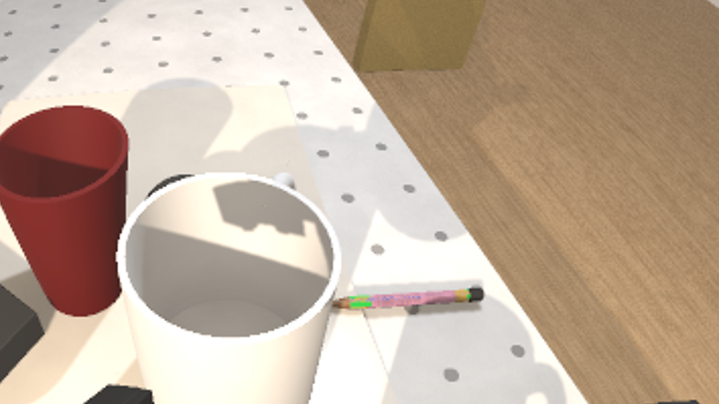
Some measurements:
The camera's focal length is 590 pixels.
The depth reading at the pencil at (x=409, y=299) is 33.2 centimeters.
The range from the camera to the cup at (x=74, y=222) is 23.6 centimeters.
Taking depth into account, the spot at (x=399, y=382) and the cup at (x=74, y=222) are 18.2 centimeters apart.
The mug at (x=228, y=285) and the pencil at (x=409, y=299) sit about 10.3 centimeters from each other.
